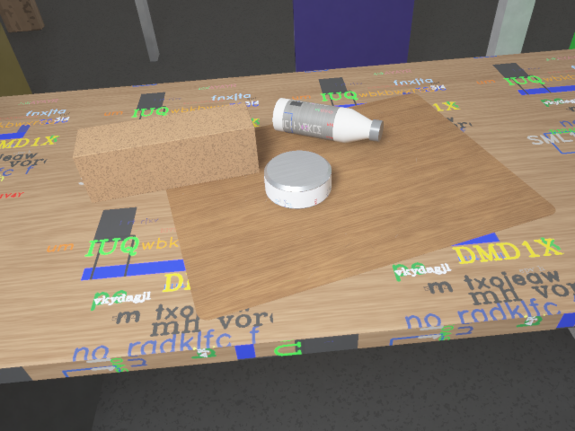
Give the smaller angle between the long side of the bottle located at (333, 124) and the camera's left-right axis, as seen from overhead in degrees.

23

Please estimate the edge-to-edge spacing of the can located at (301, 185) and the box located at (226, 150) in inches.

0.9

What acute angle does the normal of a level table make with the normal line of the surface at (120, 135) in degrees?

0

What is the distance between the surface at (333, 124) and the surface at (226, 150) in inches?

6.2

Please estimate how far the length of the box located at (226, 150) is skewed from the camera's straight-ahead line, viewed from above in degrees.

79

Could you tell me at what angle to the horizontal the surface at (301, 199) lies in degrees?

90

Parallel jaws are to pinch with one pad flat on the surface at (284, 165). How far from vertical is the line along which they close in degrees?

0

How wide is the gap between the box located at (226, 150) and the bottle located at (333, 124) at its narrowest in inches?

1.6

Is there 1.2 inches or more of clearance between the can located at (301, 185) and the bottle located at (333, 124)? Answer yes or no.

Yes.

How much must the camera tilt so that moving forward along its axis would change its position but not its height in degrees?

42

